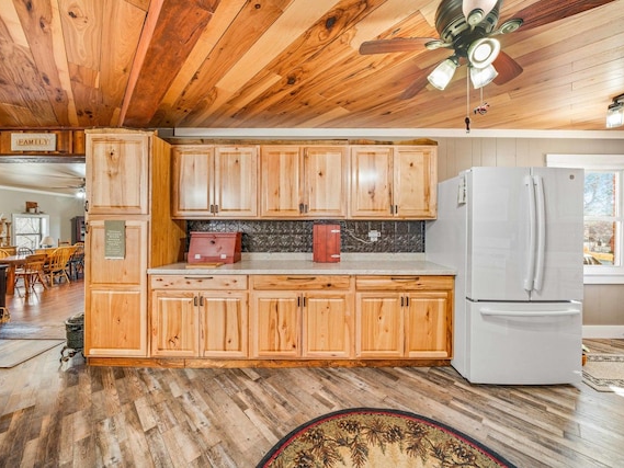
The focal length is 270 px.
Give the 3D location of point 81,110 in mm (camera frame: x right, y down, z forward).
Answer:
(-2168, -1166, 2562)

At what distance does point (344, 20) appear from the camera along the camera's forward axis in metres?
1.49

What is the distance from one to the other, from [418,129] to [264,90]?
70.2 inches

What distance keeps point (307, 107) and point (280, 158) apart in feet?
1.77

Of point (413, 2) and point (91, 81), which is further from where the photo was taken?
point (91, 81)

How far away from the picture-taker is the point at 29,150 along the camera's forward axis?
2956mm

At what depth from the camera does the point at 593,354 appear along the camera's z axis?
2.72m

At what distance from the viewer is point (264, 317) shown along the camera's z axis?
241 centimetres

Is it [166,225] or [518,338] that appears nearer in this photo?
[518,338]

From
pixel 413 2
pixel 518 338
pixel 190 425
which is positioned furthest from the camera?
pixel 518 338

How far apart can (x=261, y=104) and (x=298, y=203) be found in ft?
3.18

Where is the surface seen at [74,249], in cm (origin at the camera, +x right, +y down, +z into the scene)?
(-563, 36, 644)

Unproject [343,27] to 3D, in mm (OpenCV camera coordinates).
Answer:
(179, -1173, 1548)

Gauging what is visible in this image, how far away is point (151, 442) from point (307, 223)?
7.06 feet

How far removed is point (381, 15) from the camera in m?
1.47

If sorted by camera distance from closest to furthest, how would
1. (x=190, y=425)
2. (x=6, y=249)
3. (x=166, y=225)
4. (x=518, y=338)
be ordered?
(x=190, y=425), (x=518, y=338), (x=166, y=225), (x=6, y=249)

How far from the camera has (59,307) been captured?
442cm

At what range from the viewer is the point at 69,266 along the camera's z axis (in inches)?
278

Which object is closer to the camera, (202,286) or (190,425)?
(190,425)

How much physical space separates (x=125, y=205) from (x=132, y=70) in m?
1.08

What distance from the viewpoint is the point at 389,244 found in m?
3.03

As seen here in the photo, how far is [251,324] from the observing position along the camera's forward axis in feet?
7.90

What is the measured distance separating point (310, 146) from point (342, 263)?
4.02ft
